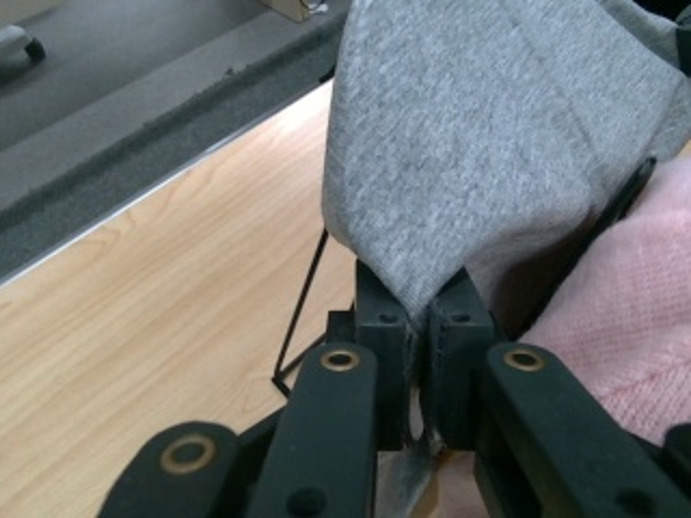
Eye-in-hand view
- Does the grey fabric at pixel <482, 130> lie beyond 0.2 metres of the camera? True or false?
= False
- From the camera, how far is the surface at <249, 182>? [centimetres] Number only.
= 36.6
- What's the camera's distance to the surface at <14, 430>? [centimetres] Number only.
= 27.1
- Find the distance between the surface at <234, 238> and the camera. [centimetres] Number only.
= 33.7
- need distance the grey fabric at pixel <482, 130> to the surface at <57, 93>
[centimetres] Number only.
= 159.7
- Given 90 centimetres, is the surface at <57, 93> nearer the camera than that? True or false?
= False
